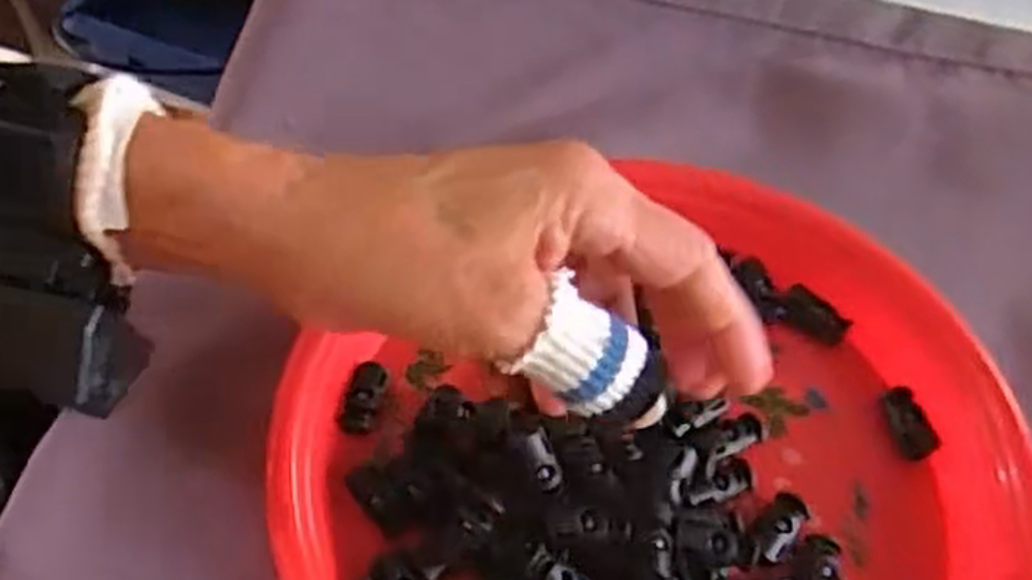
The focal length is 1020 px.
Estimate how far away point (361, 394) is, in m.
0.380
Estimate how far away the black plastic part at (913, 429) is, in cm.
38.2
